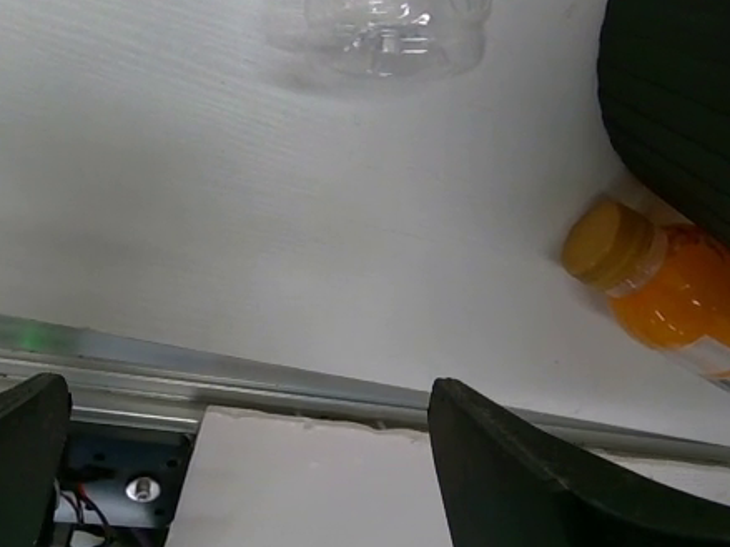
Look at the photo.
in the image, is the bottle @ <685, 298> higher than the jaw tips yes
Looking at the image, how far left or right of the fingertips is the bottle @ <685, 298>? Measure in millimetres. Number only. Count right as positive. +194
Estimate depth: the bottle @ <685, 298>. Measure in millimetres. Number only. 294
